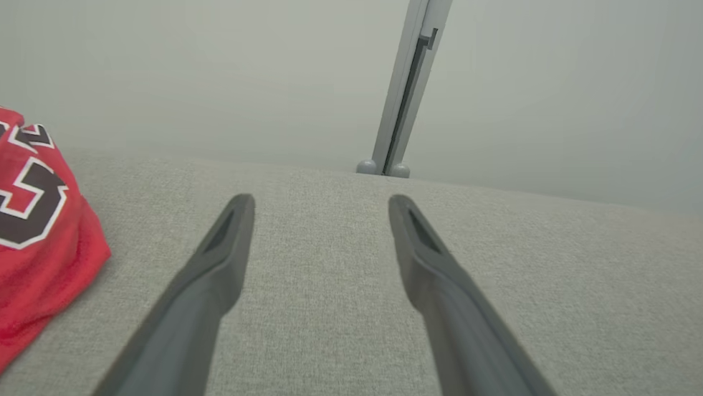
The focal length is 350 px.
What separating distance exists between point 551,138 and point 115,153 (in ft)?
2.44

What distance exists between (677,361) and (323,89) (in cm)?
56.2

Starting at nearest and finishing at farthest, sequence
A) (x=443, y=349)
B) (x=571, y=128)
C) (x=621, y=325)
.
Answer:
(x=443, y=349) → (x=621, y=325) → (x=571, y=128)

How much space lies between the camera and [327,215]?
33.1 cm

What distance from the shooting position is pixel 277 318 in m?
0.23

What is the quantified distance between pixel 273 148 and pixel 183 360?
64.8cm

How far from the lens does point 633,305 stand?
0.30 metres

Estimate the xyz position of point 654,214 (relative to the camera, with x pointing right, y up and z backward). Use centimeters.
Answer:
(40.4, -2.2, -47.2)

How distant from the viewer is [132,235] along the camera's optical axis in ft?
0.87

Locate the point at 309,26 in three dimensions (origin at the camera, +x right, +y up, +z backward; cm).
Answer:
(-6.9, 28.5, -56.0)

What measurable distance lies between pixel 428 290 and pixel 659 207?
98.6 centimetres

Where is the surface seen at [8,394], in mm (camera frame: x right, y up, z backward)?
(-175, -101, -163)

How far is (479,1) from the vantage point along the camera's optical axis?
22.07 inches

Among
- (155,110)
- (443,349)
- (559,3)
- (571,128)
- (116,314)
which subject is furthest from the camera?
(571,128)

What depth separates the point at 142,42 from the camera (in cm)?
55.5

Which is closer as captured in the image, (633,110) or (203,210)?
(203,210)

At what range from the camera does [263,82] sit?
1.991 feet

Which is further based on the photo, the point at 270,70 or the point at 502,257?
the point at 270,70

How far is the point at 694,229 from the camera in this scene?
454 millimetres

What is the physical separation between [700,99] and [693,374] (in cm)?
67.1

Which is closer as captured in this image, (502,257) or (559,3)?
(502,257)

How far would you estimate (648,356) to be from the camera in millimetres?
254

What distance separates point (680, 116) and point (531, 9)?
1.294 ft
